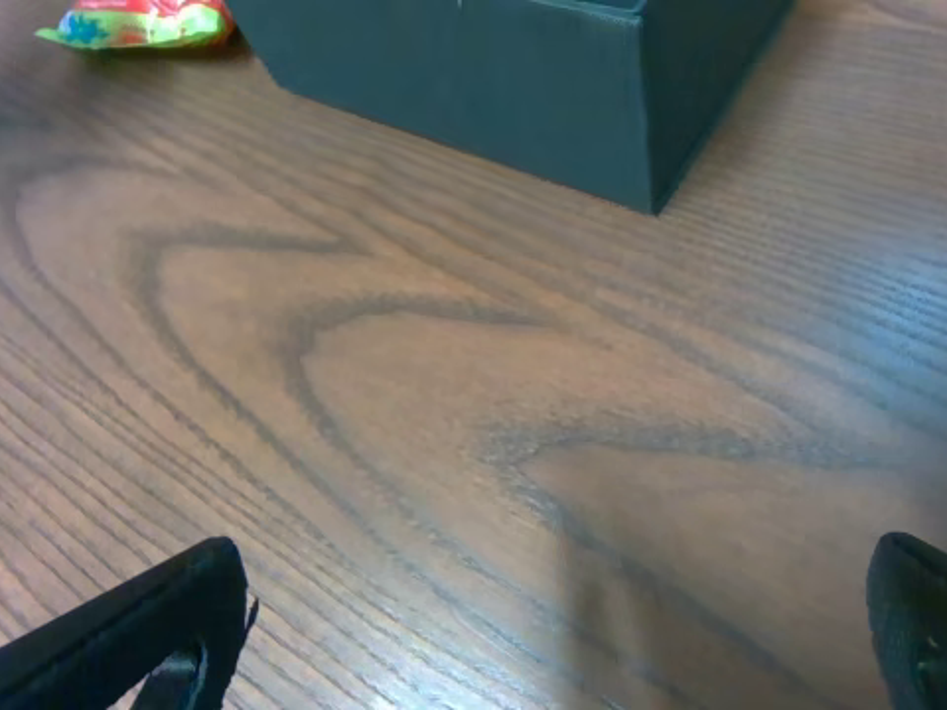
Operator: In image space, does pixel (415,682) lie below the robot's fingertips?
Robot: yes
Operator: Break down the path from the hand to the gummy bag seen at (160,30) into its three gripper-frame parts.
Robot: left 200 millimeters / up 86 millimeters / forward 291 millimeters
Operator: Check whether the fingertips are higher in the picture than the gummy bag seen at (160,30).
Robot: no
